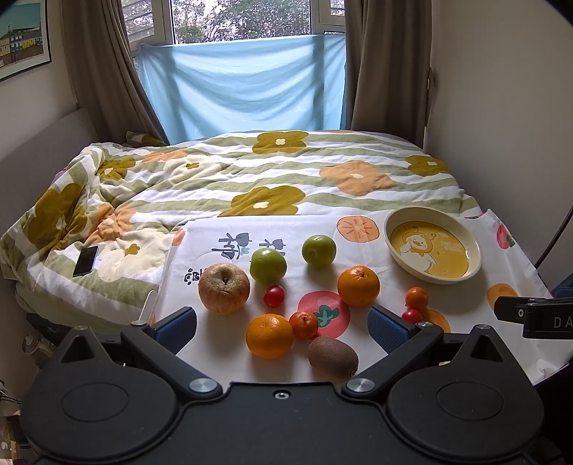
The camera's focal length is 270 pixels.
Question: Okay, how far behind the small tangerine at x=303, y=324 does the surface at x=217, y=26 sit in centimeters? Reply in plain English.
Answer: Relative to the camera, the surface at x=217, y=26 is deeper than the small tangerine at x=303, y=324 by 82 centimetres.

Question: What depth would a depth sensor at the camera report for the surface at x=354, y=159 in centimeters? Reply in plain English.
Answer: The depth at the surface at x=354, y=159 is 111 centimetres.

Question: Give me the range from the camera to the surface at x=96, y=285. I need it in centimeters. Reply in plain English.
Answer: Relative to the camera, the surface at x=96, y=285 sits at a depth of 63 centimetres.

